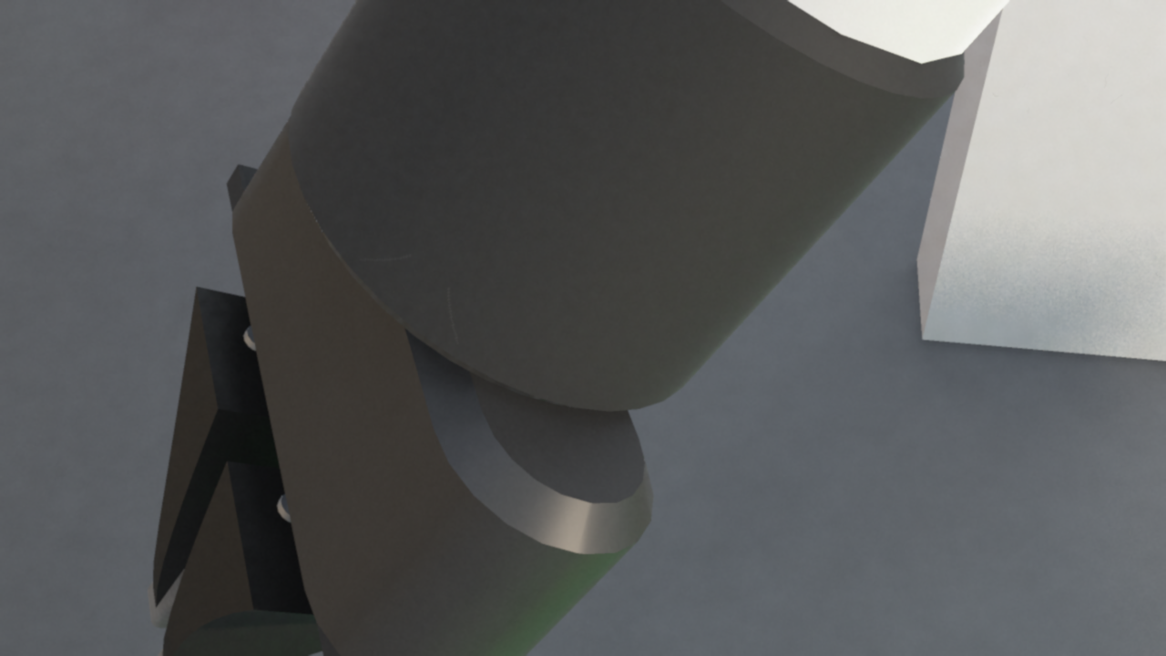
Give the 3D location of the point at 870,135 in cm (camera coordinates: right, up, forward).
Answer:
(3.3, 2.2, 17.6)

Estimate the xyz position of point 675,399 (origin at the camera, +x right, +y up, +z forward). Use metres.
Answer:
(0.116, -0.090, 1.915)

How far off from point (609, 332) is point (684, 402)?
1.730m

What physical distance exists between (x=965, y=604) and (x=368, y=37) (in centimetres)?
161.7

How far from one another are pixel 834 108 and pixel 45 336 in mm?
1950

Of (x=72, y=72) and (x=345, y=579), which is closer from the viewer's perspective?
(x=345, y=579)

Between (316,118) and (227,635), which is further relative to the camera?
(227,635)

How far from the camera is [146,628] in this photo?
166.5 centimetres

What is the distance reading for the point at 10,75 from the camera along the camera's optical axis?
238.1cm

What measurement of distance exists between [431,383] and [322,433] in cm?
2.7

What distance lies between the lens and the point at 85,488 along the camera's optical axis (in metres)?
1.801

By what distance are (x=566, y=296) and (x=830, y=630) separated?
1553 millimetres

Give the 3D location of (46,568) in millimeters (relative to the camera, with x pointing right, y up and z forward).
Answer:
(-606, -272, 1719)

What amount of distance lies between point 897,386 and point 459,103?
181.0 centimetres

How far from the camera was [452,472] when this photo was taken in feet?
0.617

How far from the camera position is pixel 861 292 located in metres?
2.057

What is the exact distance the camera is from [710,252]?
0.597 ft

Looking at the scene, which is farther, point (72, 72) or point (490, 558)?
point (72, 72)

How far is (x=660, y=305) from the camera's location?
0.613 ft

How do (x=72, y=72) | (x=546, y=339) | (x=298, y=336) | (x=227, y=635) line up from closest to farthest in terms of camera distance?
(x=546, y=339) → (x=298, y=336) → (x=227, y=635) → (x=72, y=72)

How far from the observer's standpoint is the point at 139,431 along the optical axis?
73.44 inches

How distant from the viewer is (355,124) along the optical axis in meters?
0.188

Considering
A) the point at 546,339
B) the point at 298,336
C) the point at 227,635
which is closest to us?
the point at 546,339
